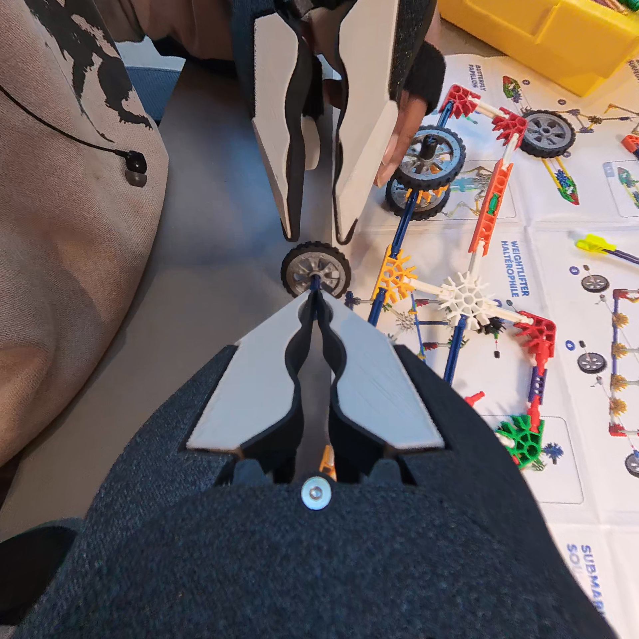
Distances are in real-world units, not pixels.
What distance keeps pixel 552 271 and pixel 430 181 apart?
0.112 metres

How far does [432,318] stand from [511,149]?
0.446 ft

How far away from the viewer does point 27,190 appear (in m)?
0.144

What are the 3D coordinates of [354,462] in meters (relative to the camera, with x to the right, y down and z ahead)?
(0.010, 0.040, 0.075)

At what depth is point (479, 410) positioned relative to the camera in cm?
16.5

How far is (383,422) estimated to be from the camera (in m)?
0.069

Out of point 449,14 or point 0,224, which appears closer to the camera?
point 0,224

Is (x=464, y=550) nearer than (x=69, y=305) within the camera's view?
Yes

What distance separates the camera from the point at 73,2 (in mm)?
177

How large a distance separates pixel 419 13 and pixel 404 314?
14.3 cm

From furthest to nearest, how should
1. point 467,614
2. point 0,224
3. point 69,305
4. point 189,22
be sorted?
point 189,22 → point 69,305 → point 0,224 → point 467,614

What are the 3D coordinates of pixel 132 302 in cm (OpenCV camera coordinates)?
(-13.9, -1.3, 20.0)

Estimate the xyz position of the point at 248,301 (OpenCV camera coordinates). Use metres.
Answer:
(-0.051, -0.013, 0.195)

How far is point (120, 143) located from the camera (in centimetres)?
19.0

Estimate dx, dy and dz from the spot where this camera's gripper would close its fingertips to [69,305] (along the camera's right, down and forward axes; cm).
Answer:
(-15.5, 0.5, 1.3)

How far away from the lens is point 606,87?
0.769 ft

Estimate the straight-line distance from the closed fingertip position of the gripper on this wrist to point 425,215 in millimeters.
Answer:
103

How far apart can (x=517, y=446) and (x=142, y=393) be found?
236 millimetres

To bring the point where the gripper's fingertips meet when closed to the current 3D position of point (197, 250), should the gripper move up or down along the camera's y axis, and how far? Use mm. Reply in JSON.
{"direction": "up", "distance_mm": 40}

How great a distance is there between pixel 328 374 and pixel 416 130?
15.2 centimetres

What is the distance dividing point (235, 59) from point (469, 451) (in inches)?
7.70

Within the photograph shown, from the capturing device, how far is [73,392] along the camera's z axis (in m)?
0.176

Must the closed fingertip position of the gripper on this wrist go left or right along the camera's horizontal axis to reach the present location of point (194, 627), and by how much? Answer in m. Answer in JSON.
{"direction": "left", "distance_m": 0.017}

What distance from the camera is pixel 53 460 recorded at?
0.556 ft

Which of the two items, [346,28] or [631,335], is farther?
[631,335]

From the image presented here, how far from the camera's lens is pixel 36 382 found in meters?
0.153

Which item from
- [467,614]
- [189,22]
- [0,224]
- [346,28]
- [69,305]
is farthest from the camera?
[189,22]
